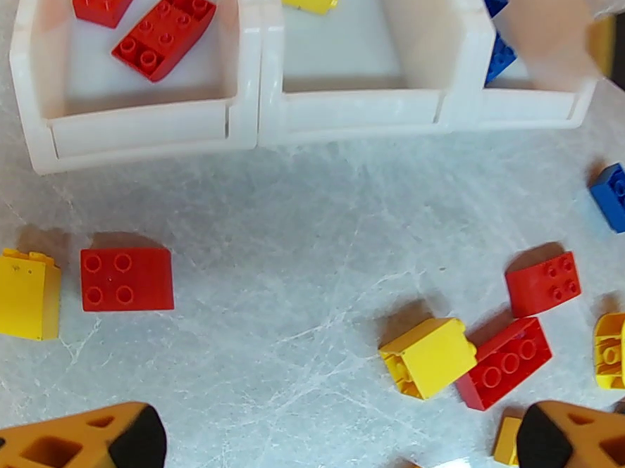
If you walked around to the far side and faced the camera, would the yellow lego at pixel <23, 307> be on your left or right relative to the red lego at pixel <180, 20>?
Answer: Right
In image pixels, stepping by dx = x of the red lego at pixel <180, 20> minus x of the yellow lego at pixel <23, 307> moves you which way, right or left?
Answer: Right
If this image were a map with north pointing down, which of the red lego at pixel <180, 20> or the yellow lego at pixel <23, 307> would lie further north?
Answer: The yellow lego
